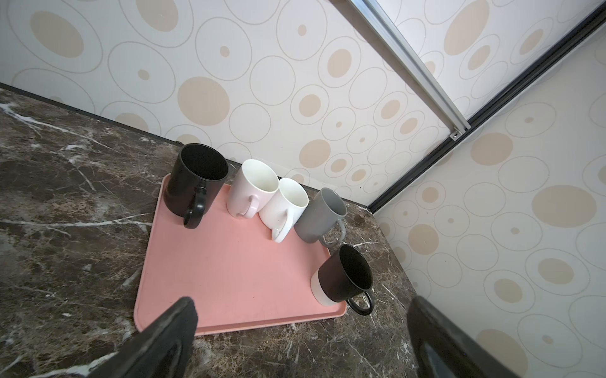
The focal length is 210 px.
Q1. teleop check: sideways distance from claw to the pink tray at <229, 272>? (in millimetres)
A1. Left: 116 mm.

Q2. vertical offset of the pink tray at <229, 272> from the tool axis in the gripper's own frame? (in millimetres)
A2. Down: 191 mm.

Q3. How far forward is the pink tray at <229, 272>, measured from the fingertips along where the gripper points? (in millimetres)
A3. 201 mm.

